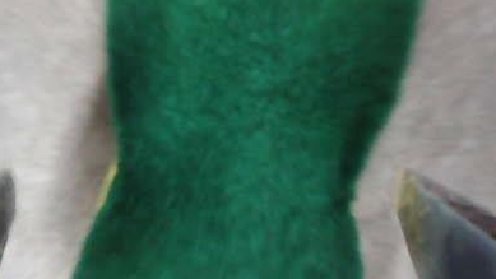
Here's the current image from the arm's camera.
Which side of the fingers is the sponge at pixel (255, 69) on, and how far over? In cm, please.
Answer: 1.0 cm to the right
